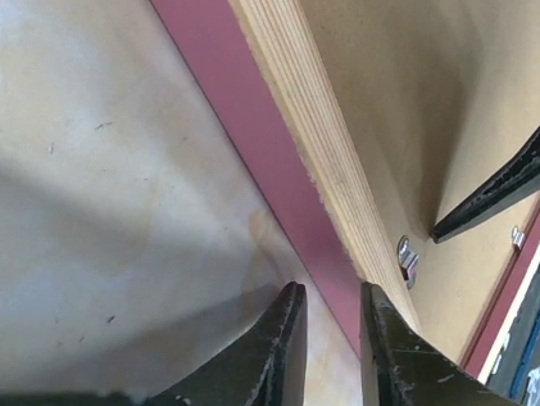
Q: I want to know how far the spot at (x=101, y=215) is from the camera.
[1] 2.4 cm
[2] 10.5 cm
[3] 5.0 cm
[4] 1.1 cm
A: [2] 10.5 cm
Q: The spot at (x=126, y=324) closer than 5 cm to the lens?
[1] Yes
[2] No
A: [2] No
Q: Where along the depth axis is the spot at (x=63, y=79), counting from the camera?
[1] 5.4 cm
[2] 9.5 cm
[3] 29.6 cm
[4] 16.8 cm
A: [2] 9.5 cm
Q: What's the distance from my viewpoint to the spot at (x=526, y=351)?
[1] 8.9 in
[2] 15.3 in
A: [2] 15.3 in
